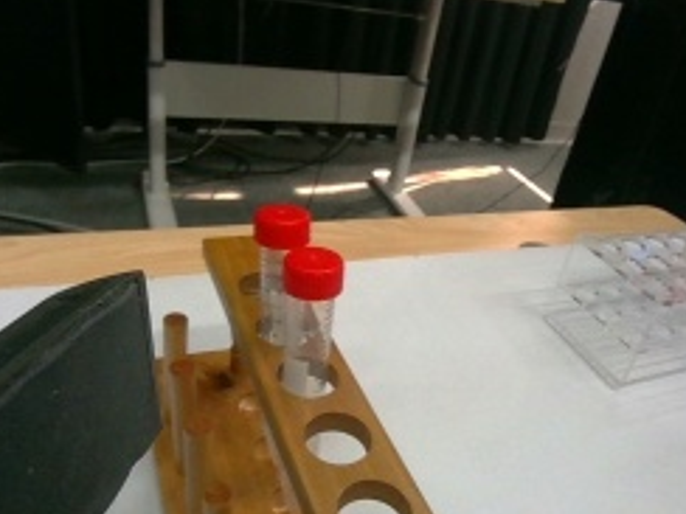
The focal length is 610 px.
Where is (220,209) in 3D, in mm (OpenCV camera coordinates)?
(-347, -136, 1800)

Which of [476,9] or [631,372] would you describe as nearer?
[631,372]

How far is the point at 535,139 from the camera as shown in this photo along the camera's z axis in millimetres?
2764

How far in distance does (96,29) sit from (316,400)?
2.09 metres

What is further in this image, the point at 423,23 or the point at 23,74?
the point at 423,23

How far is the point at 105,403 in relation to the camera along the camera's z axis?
0.08 metres

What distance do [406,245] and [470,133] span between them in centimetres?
218.9

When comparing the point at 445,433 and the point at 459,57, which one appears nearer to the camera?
the point at 445,433

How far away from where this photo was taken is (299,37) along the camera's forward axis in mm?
2103

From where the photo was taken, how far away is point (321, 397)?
218 millimetres

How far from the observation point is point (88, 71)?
2.06m

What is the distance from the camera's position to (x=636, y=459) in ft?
1.07

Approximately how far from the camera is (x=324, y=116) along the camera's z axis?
185.9 cm

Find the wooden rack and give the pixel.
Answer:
[344, 447]

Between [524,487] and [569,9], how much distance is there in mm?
2591

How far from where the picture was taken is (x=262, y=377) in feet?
0.73

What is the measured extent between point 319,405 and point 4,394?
0.516ft

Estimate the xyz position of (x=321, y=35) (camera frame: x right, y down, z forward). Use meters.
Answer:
(-0.067, -0.761, 2.131)
